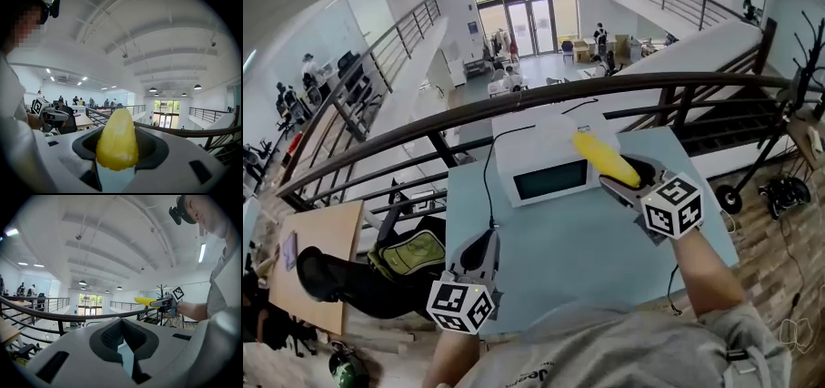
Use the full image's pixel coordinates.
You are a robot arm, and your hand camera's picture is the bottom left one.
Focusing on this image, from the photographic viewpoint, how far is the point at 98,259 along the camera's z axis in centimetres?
335.5

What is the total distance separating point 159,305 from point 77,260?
4.828 meters

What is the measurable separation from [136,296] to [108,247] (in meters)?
4.470

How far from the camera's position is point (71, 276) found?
4.619 m

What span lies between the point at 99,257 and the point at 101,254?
1.155ft

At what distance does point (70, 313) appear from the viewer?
5170 millimetres

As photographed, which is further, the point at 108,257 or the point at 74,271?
the point at 74,271

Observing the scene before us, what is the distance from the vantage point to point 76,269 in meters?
3.977

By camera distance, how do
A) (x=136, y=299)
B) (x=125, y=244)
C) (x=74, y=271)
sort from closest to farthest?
(x=136, y=299)
(x=125, y=244)
(x=74, y=271)

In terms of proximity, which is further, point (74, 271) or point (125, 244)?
point (74, 271)

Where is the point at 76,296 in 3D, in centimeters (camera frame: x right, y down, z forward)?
(-533.1, 61.7, 573.9)

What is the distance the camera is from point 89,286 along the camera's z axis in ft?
20.482

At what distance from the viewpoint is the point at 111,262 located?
12.095 feet

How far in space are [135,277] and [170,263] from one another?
3.281 metres

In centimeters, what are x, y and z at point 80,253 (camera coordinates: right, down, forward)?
(-236.5, -222.2, 256.1)

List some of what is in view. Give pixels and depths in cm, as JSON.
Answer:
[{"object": "corn cob", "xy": [145, 302], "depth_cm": 30.6}]

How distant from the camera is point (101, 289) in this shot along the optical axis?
6.821 m

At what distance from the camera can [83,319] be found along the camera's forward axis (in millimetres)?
587
